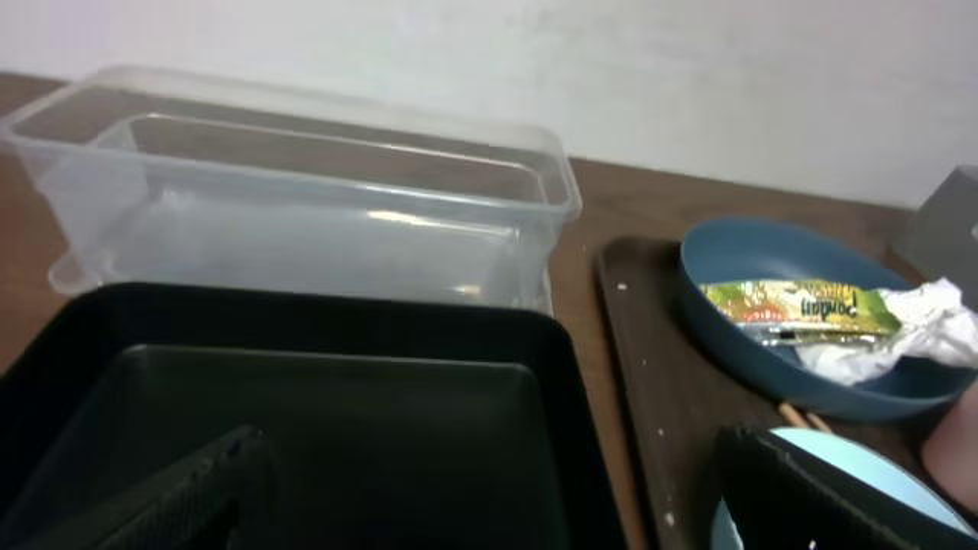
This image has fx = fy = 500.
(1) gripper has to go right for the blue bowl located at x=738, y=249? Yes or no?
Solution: yes
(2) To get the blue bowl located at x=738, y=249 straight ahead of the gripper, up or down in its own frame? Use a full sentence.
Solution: In the gripper's own frame, the vertical direction toward the blue bowl located at x=738, y=249 is down.
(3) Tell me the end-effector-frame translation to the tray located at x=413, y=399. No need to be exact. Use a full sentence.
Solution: The fingertips will meet the tray located at x=413, y=399 after a gripper-frame move of 46 mm left, 121 mm down and 158 mm forward.
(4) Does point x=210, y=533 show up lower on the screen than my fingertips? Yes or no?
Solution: Yes.
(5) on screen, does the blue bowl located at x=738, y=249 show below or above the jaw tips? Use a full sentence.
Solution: The blue bowl located at x=738, y=249 appears above the jaw tips in the frame.
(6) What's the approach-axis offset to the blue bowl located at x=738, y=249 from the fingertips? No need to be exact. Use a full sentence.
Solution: Only counting the approach direction, the blue bowl located at x=738, y=249 is forward of the fingertip plane by 339 mm.
